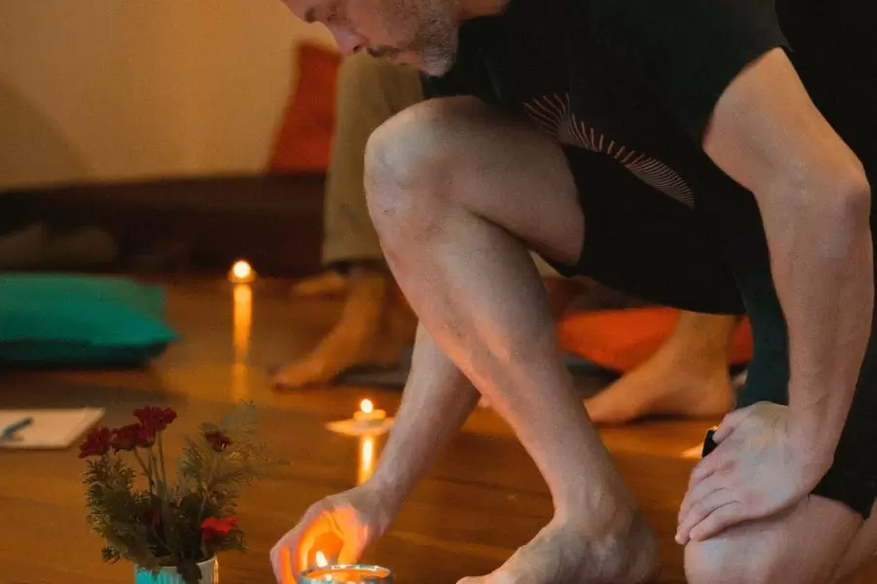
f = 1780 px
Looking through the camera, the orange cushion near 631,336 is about 12.6 feet away.
